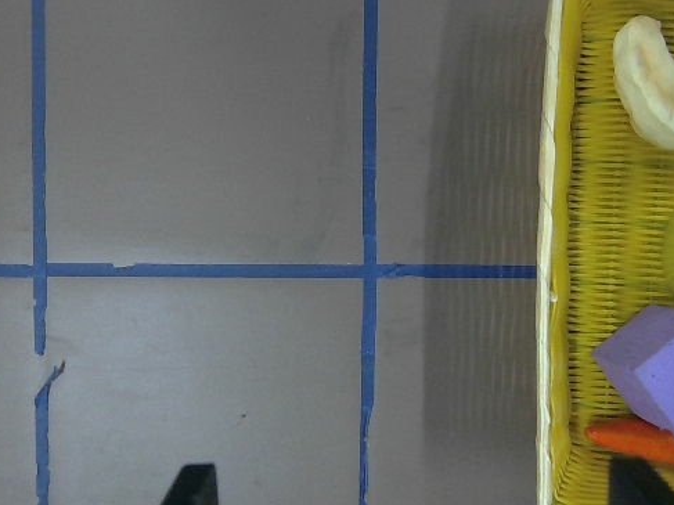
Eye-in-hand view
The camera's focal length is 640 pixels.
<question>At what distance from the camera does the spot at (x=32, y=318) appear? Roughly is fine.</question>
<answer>49 centimetres</answer>
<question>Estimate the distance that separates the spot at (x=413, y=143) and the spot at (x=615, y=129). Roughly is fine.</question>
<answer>14 centimetres</answer>
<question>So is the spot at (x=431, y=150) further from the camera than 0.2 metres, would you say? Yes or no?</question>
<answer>Yes</answer>
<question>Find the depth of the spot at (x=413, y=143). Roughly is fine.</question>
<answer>47 centimetres</answer>
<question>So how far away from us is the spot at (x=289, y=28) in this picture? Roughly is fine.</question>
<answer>46 centimetres</answer>
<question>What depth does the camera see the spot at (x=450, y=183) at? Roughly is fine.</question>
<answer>47 centimetres</answer>
